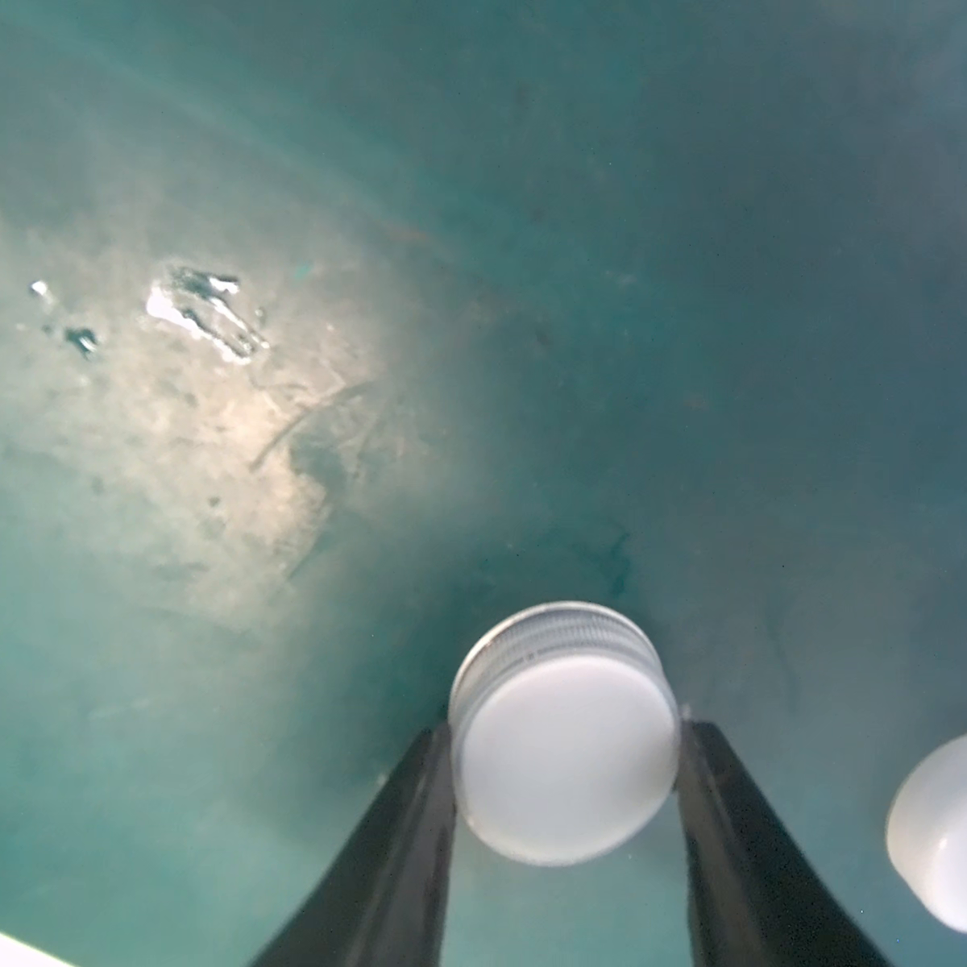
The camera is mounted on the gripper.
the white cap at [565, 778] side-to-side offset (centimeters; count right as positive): +0.2
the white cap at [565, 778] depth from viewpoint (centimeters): 8.8
